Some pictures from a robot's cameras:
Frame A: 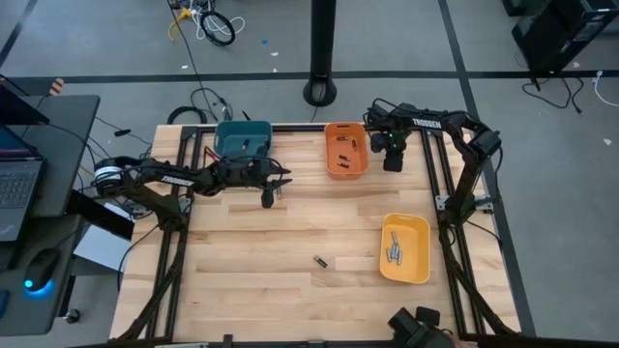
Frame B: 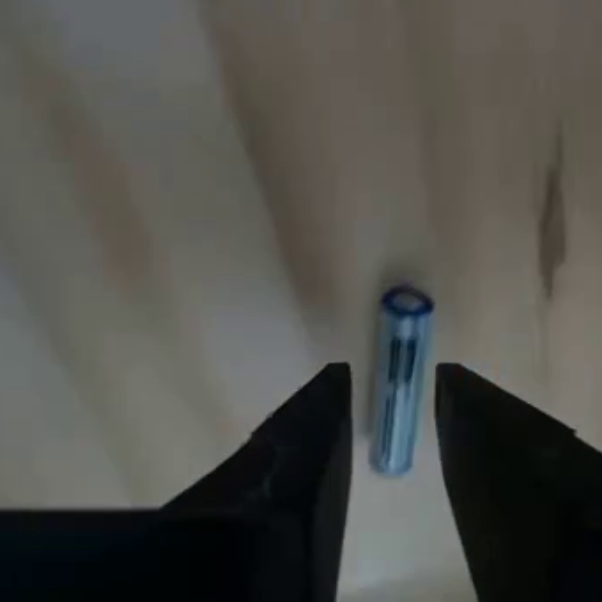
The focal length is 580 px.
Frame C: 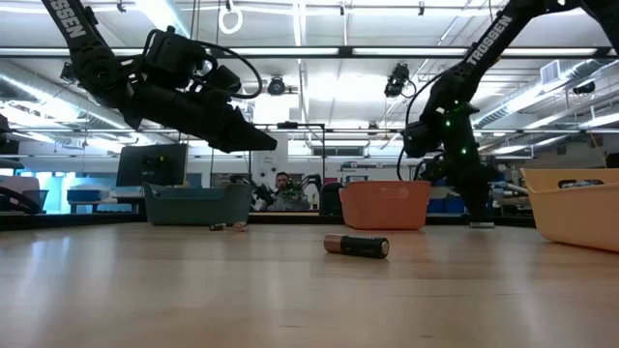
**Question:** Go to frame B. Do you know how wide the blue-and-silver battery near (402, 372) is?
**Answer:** 0.010 meters

